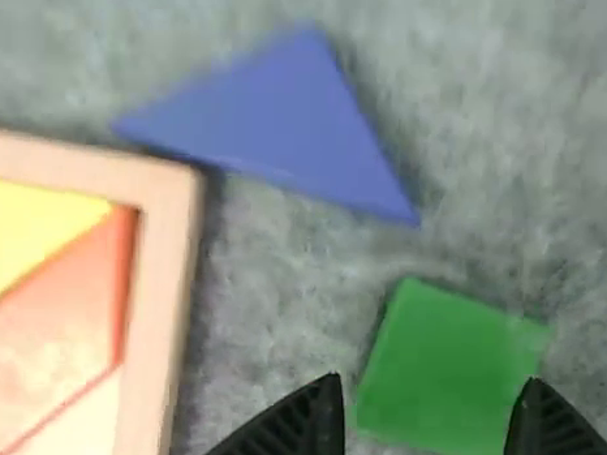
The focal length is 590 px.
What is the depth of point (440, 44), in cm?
13.8
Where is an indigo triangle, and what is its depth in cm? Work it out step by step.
Pixel: (279, 117)
Edge pixels: (263, 178), (308, 23)
Size in pixels = √((308 − 263)² + (178 − 23)²) = 161 px
Actual size ≈ 3.4 cm
Depth = focal length × actual size / size in pixels = 590 × 3.4 / 161 = 12.5 cm
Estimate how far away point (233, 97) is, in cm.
12.7
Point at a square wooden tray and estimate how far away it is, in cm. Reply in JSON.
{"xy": [158, 326], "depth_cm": 13.7}
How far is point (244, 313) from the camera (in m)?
0.14
